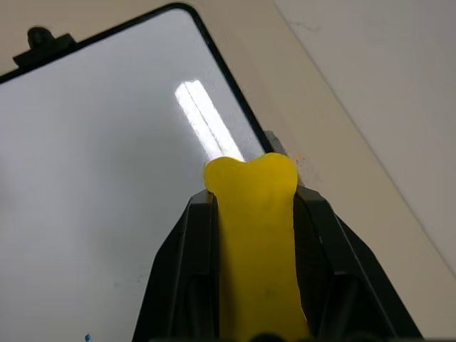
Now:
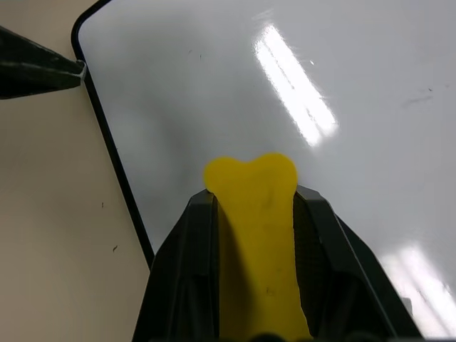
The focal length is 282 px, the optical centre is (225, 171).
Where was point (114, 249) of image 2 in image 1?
out of view
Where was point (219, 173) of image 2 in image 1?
moved
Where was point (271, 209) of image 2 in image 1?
moved
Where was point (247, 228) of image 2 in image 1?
moved
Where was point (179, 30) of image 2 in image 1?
out of view
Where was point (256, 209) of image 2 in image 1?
moved
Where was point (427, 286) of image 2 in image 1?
out of view
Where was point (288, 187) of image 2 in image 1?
moved
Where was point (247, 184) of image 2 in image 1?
moved
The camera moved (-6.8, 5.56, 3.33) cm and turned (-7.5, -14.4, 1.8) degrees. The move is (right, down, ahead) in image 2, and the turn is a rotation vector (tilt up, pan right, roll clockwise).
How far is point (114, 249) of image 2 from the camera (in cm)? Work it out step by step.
Same point in image 1: out of view, so can't triangulate
Depth ≈ 12.4 cm
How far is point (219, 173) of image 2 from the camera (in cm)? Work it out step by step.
Same point in image 1: it moved, so can't triangulate
Depth ≈ 9.1 cm
